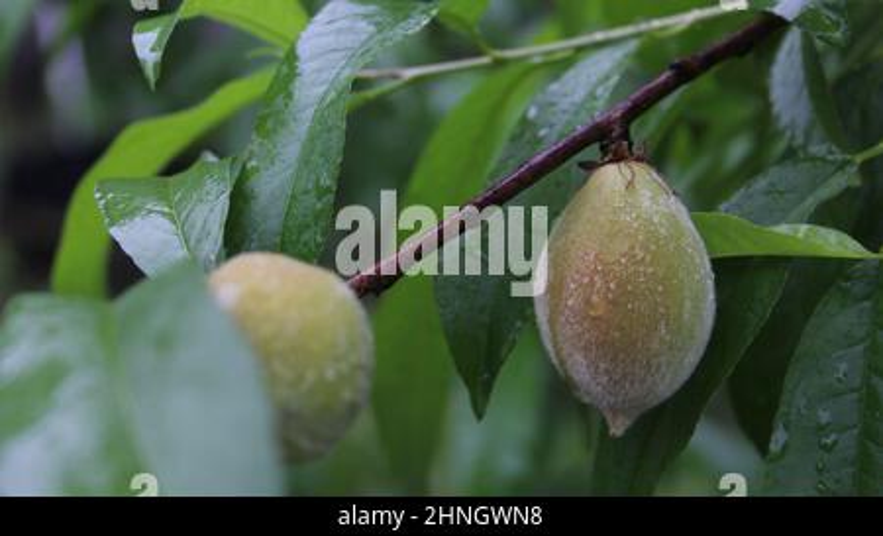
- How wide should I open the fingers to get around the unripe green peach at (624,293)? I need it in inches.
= 1.0
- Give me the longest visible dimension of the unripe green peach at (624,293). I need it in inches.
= 1.6
